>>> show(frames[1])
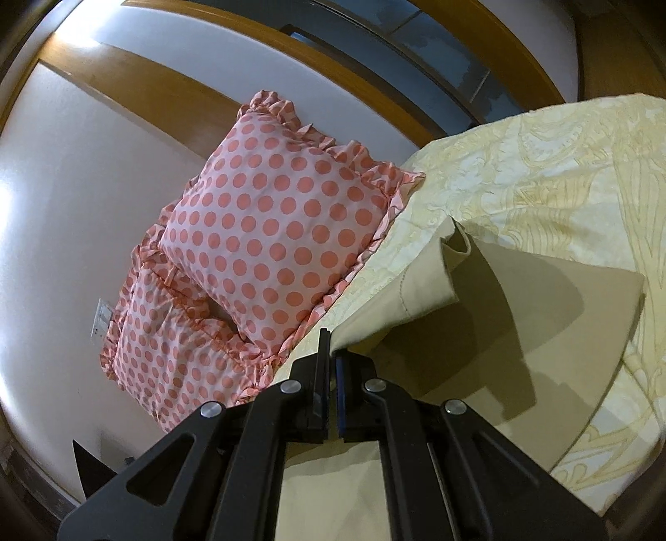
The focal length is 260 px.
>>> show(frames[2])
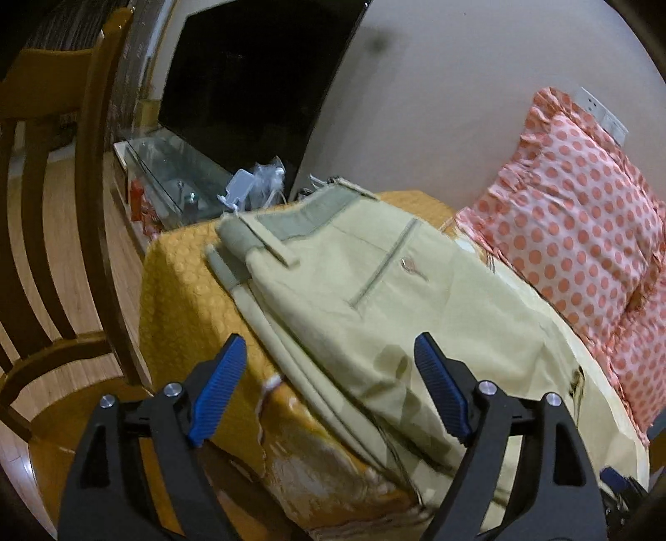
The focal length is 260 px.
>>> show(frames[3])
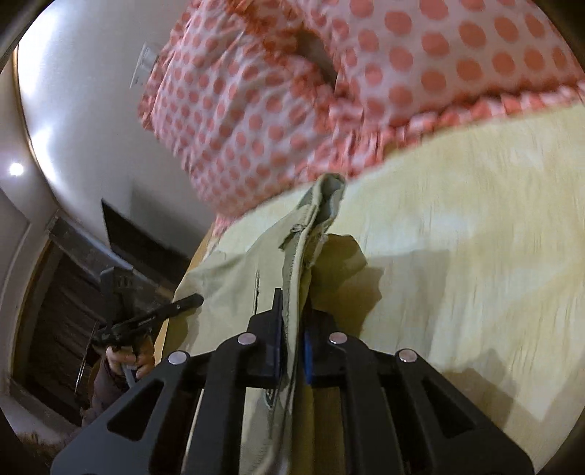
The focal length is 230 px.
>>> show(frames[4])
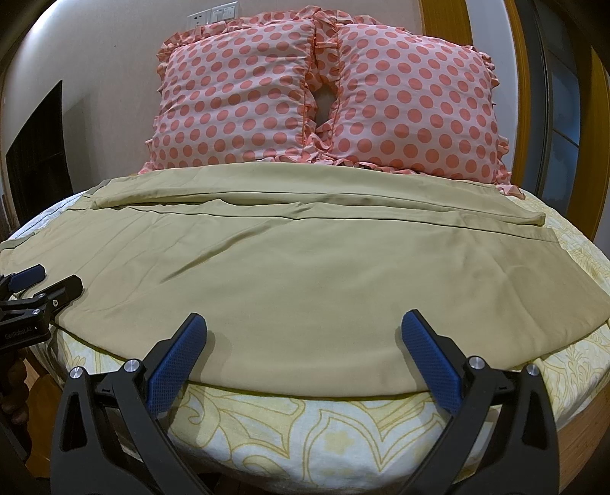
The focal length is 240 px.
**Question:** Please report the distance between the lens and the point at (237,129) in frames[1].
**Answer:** roughly 425 mm

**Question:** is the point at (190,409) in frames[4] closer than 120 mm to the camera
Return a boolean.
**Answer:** true

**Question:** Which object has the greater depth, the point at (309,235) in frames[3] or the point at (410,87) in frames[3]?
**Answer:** the point at (410,87) in frames[3]

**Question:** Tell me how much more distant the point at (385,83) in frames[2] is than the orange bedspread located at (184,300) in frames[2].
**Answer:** roughly 420 mm

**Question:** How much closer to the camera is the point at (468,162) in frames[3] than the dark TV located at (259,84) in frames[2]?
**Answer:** 453 mm

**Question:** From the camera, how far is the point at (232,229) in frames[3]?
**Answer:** roughly 519 mm

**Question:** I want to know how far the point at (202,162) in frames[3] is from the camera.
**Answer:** roughly 439 mm

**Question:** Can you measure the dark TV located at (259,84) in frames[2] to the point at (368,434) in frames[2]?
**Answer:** roughly 838 mm

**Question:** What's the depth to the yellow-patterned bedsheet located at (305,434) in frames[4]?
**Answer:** roughly 68 mm

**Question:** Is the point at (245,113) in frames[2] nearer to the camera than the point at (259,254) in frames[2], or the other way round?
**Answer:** the point at (259,254) in frames[2]

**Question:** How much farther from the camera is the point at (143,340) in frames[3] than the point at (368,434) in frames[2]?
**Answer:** 164 mm

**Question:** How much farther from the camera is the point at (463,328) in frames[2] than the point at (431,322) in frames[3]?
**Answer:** 53 mm

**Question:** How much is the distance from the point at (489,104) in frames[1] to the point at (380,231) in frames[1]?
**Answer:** roughly 1214 mm

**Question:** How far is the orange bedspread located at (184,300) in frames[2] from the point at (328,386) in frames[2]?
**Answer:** roughly 99 mm

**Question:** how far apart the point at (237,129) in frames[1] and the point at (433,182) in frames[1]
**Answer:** roughly 378 mm

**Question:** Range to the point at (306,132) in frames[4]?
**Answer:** roughly 453 mm

